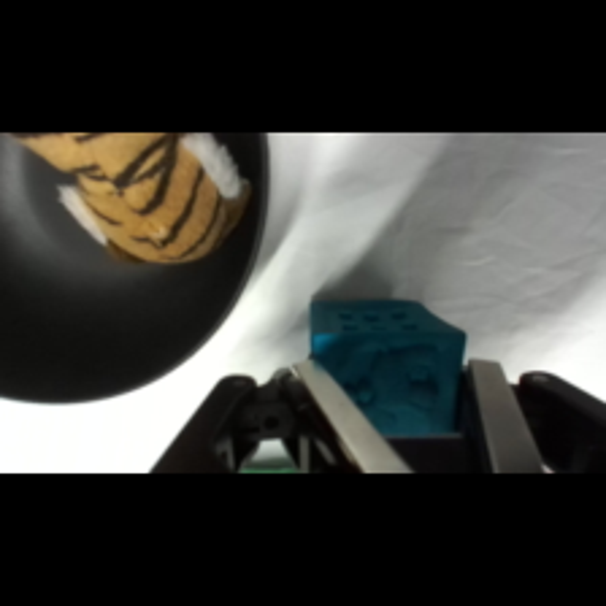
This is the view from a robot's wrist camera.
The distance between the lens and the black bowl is 16.0 cm.
